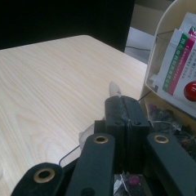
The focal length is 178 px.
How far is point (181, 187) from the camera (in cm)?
4.8
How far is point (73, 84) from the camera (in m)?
0.383
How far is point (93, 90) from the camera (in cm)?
37.3
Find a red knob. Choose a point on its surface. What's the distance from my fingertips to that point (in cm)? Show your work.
Where the fingertips would meet: at (117, 108), depth ~ 11.2 cm
Red knob: at (194, 90), depth ~ 14.6 cm
Forward = object depth - fingertip depth = 14.6 - 11.2 = 3.4 cm
Right of the fingertips ~ 6.6 cm
Down from the fingertips ~ -1.3 cm
Total distance = sqrt(forward**2 + right**2 + down**2) = sqrt(3.4**2 + 6.6**2 + (-1.3)**2) = 7.5 cm
